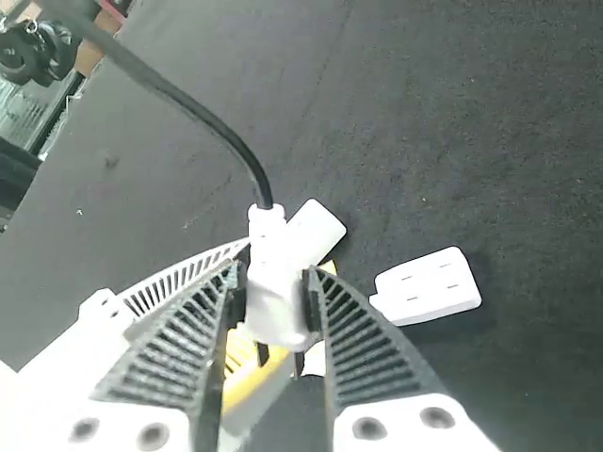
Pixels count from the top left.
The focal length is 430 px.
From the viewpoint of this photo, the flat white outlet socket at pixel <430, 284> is twenty-two centimetres away.
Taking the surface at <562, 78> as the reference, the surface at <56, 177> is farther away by twenty-eight centimetres.
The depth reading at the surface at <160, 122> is forty-six centimetres.
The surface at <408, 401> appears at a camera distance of eight centimetres.
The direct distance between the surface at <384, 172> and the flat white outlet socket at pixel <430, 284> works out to nine centimetres.
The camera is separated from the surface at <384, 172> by twenty-nine centimetres.
